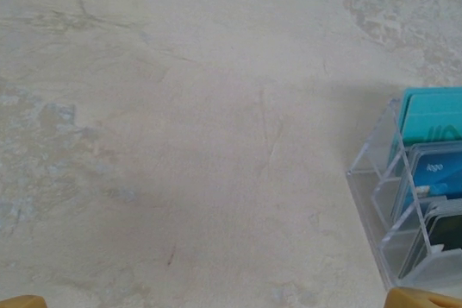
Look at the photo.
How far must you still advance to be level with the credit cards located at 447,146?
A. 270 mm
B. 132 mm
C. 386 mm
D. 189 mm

B

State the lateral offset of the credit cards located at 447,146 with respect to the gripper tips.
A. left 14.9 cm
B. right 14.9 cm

B

